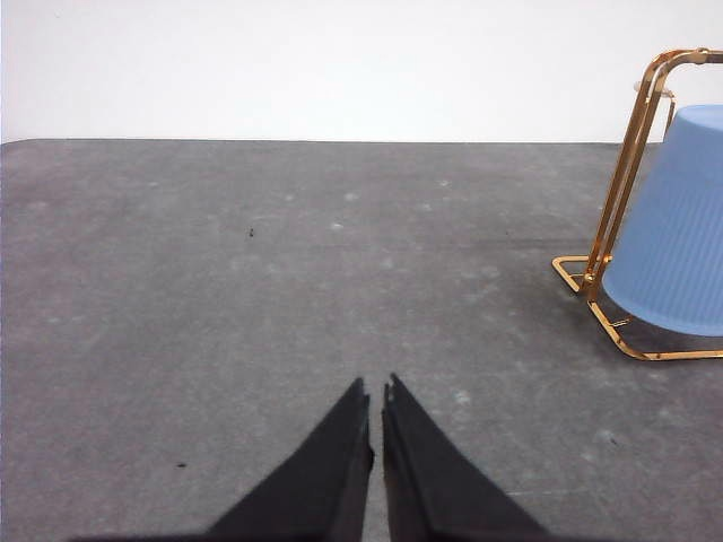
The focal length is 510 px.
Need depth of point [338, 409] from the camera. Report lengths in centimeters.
That's 10.6 cm.
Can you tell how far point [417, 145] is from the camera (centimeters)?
Point [417, 145] sits about 71.0 cm away.
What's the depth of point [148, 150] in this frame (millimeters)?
About 647 mm.
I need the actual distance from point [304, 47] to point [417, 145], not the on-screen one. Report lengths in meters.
Roughly 0.192 m in a straight line.
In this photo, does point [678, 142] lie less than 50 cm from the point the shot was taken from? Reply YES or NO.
YES
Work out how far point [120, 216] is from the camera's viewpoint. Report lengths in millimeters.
Looks like 481 mm.
